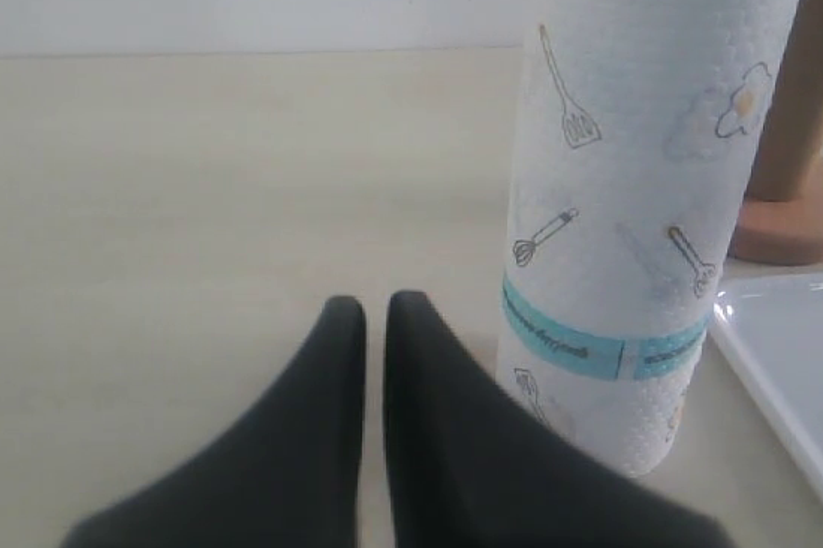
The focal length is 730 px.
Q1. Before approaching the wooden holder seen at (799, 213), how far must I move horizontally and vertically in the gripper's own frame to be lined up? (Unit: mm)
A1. right by 240 mm; down by 93 mm

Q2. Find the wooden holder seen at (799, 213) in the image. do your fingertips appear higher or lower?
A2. lower

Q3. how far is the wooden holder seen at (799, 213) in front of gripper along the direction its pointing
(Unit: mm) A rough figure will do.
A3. 291 mm

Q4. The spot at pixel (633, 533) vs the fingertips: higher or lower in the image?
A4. lower

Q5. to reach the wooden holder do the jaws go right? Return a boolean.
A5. true

